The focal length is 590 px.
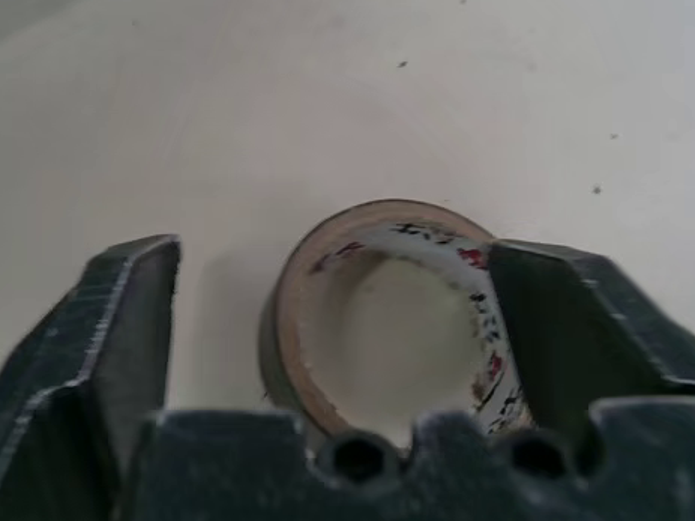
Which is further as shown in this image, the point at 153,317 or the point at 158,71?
the point at 158,71

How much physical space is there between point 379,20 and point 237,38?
34mm

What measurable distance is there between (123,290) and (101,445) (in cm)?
1.9

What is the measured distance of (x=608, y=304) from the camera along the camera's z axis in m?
0.07

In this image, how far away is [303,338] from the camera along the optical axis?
11.4 centimetres

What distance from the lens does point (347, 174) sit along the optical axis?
5.04 inches

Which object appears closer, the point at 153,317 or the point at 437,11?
the point at 153,317

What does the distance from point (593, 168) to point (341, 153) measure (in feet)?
0.19

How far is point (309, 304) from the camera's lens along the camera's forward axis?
0.375ft

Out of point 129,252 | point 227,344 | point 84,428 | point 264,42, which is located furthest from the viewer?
point 264,42

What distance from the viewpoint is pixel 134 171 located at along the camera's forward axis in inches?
4.73

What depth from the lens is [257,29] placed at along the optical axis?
13.5 centimetres

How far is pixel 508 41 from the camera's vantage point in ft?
0.47

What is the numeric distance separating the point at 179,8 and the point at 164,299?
0.08m

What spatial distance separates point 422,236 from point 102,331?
0.221 ft

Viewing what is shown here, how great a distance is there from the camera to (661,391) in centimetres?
6.5

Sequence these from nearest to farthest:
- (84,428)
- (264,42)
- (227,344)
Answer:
(84,428) → (227,344) → (264,42)

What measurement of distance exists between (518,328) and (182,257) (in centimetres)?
6.3

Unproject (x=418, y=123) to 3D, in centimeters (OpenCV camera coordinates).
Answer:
(1.6, -3.1, 13.5)

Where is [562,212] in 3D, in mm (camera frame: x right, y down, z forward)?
(46, -11, 134)

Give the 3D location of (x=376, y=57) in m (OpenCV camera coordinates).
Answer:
(0.007, -0.047, 0.138)

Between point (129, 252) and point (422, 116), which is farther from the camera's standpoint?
point (422, 116)

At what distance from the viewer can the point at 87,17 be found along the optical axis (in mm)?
130
